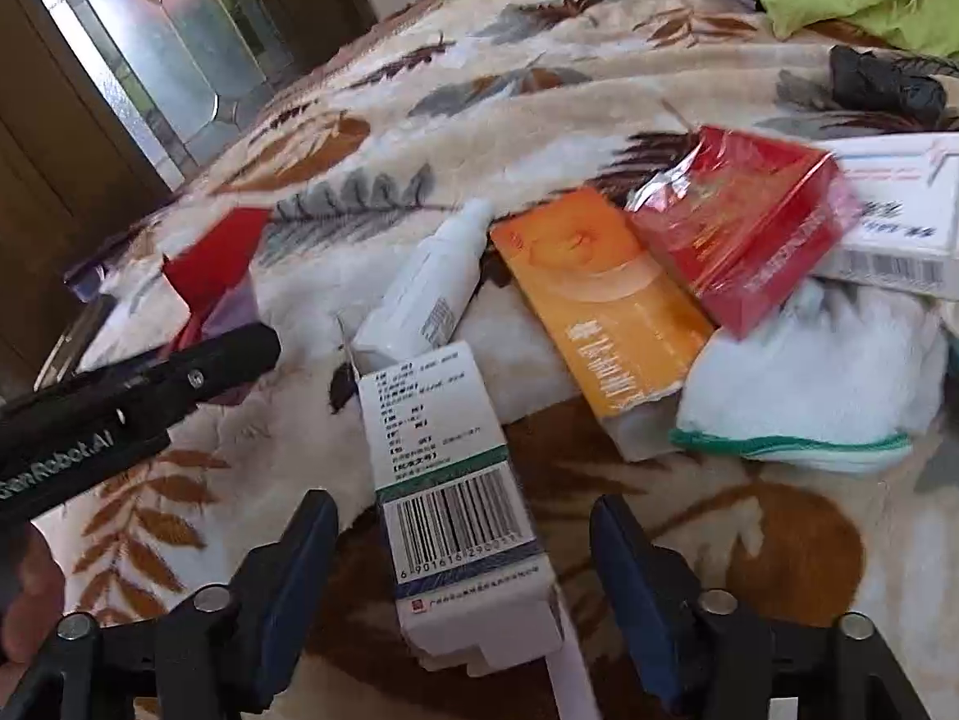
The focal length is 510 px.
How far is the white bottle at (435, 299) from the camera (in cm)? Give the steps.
Real span ≈ 3.0 cm
Edges: (397, 272), (461, 317)
Span in the image = √((461 - 397)² + (317 - 272)²) = 78 px
Distance from the camera = focal length × real span / span in the image = 510 × 3.0 / 78 = 19.6 cm
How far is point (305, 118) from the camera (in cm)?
41.9
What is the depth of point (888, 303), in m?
0.097
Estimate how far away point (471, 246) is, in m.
0.198
